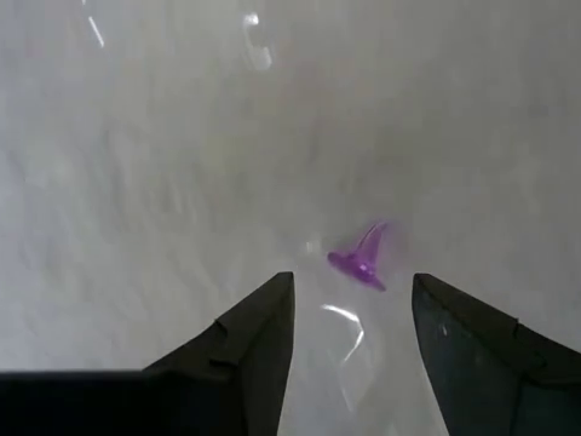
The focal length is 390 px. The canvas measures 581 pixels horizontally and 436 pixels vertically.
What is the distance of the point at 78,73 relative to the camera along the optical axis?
0.385 feet

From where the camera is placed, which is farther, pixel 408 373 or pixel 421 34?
pixel 408 373

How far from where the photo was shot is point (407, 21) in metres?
0.121

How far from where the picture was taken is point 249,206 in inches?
5.17

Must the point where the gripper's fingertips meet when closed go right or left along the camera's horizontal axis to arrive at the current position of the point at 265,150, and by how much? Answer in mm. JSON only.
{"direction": "left", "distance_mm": 26}

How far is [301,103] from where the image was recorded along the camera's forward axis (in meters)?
0.124

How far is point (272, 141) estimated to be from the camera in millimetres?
127

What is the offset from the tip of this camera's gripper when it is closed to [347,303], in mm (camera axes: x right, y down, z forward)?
(3, 11, 35)

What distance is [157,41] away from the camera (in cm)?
11.7

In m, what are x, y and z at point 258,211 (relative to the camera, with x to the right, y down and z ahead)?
(-0.010, -0.002, 0.132)

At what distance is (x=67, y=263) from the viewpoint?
13.1 centimetres

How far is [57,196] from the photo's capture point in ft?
0.412

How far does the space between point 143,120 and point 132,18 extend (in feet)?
0.092

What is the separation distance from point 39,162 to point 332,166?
90mm

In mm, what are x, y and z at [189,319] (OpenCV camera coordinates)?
(-35, 35, 140)

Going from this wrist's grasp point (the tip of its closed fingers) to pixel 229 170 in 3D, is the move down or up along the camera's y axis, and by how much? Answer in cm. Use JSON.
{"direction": "up", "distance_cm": 3.6}

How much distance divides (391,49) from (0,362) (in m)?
0.166

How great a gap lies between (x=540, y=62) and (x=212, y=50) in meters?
0.109

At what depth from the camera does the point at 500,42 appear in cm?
12.5

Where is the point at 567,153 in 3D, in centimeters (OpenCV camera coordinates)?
(10.2, -2.4, 13.6)

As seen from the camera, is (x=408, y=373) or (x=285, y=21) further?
(x=408, y=373)

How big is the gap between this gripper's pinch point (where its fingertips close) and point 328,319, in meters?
0.040

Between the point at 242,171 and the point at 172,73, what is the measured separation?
3.5 centimetres

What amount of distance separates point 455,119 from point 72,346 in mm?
153
